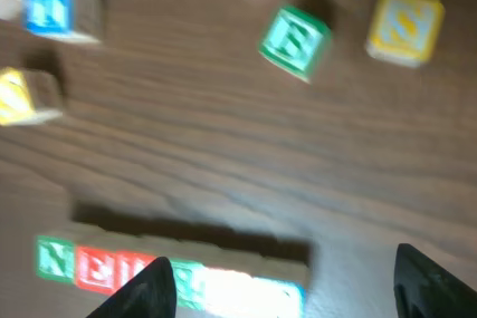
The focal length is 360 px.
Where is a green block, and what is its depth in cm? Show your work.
Pixel: (55, 249)
Opposite edges: (55, 238), (55, 280)
Size in the image = 280 − 238 = 42 px
Actual size ≈ 2.9 cm
Depth = focal length × actual size / size in the image = 360 × 2.9 / 42 = 24.9 cm
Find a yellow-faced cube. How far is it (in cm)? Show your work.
Pixel: (409, 10)
Opposite edges: (373, 18), (437, 34)
Size in the image = √((437 − 373)² + (34 − 18)²) = 66 px
Actual size ≈ 3.3 cm
Depth = focal length × actual size / size in the image = 360 × 3.3 / 66 = 18.0 cm
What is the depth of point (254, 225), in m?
0.245
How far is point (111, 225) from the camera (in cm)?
26.5
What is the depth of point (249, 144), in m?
0.240
